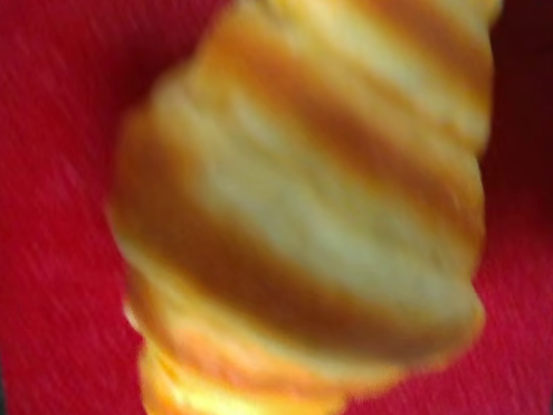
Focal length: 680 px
[request] Tell me which of the surface at (118, 399) and the surface at (505, 34) is more distant from the lens.
[reply] the surface at (118, 399)
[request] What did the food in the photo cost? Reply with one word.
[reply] Unknown
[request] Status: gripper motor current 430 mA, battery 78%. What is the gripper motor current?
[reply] 430 mA
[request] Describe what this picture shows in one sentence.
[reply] A slightly blurry close-up shows a golden-brown croissant against a red surface.
[request] What's the z-distance of the surface at (496, 153) from the camera?
[reply] roughly 0.155 m
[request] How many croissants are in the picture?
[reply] There is one croissant.
[request] In terms of distance to the camera, which is greater: the surface at (515, 39) or the surface at (25, 333)?
[reply] the surface at (25, 333)
[request] From where this photo was taken, how far away is the croissant at (312, 216)?
[reply] roughly 0.124 m
